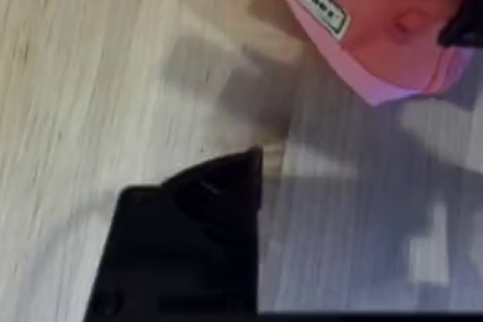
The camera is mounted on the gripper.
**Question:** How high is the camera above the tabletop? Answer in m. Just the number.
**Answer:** 0.258

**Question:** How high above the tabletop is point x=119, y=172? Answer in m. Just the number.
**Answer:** 0.000

